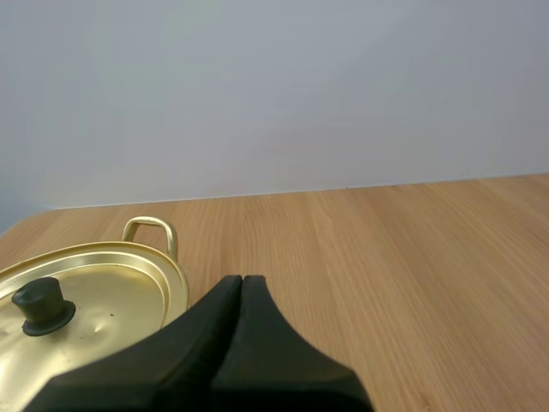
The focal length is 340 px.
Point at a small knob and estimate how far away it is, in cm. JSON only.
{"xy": [42, 304], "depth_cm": 19.3}
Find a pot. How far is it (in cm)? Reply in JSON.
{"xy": [178, 287], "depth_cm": 22.5}
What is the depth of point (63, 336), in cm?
19.6
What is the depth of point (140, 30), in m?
0.391
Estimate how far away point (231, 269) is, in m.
0.354
